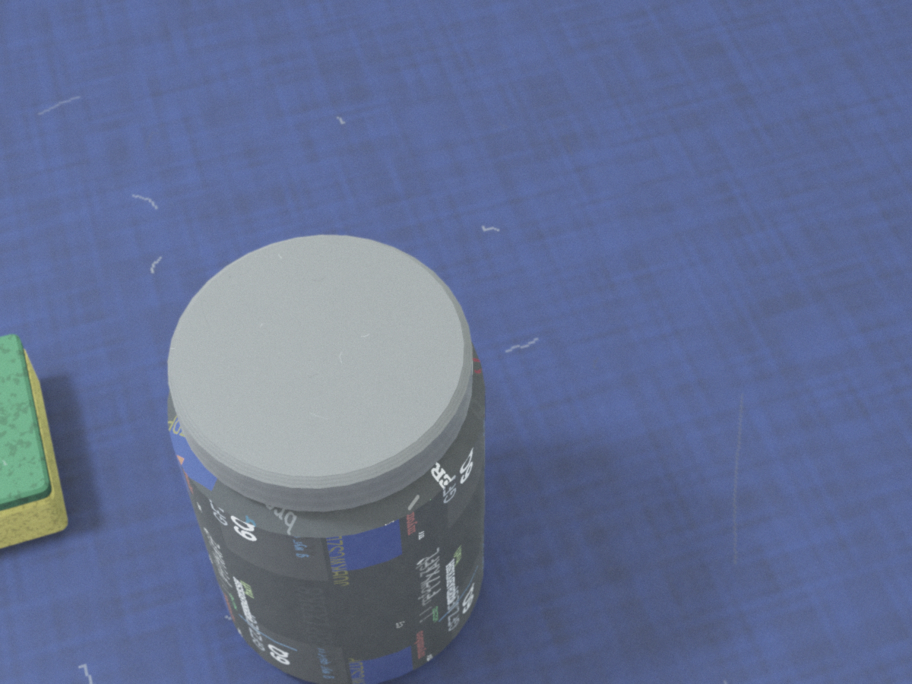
Check: the jar at x=334, y=454 nearer than 60 cm to camera?
Answer:
yep
Find the real distance, not the image one, between the surface at x=342, y=93 and the jar at x=334, y=454. Give it in centimetres.
Answer:
around 25.4 cm
Hey, which is nearer the camera, the surface at x=342, y=93 or the surface at x=219, y=291?
Answer:
the surface at x=219, y=291
Which would the camera see as farther away: the surface at x=449, y=520 or the surface at x=8, y=294?
Answer:
the surface at x=8, y=294
Estimate how far from the lens the surface at x=512, y=255 is. Give it in centimetres.
Answer:
around 51.9 cm
Tell me the distance from the viewpoint to the surface at x=251, y=430. Give it in centimetres.
Answer:
around 34.3 cm
Can you tell how far the surface at x=281, y=247 is from the camera? Give it in centimetres.
Answer:
around 37.2 cm
How far does the surface at x=8, y=294 sit from the surface at x=449, y=520? Give it in centimetres.
Answer:
around 21.4 cm
